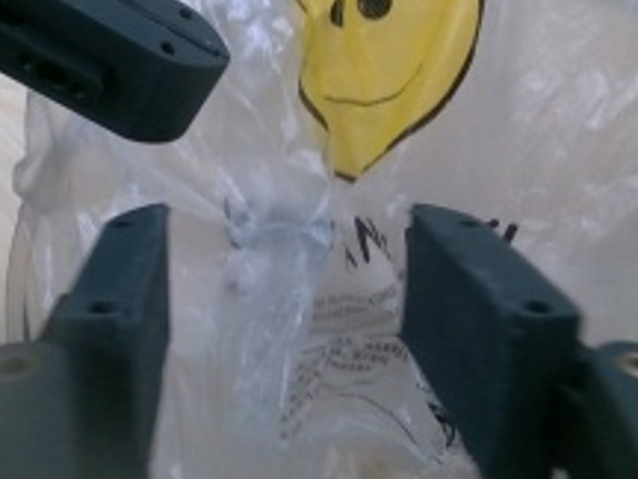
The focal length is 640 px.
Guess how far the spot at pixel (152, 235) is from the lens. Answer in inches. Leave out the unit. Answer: 3.8
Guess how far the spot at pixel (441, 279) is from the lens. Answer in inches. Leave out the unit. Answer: 3.7
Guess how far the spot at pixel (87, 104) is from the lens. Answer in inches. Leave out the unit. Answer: 4.3
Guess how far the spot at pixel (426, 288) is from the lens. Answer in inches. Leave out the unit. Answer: 4.0
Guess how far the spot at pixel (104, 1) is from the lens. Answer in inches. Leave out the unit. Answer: 4.2
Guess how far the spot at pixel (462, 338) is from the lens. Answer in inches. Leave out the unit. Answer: 3.5
